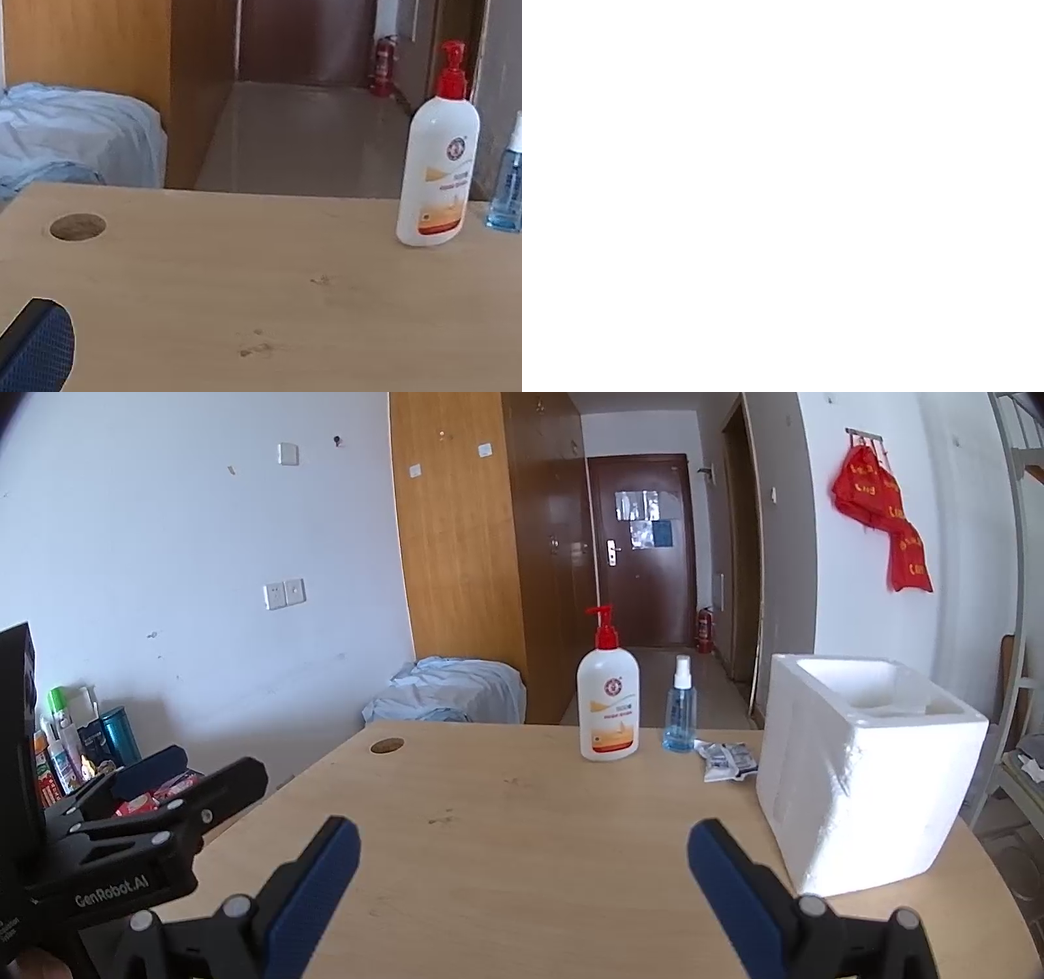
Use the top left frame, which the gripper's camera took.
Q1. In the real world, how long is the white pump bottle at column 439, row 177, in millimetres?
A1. close to 197 mm

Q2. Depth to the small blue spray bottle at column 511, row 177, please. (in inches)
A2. Around 21.6 in.

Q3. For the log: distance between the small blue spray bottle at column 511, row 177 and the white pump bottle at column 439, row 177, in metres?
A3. Roughly 0.103 m.

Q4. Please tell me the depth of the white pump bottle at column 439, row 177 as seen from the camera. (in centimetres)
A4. Depth: 50.0 cm.

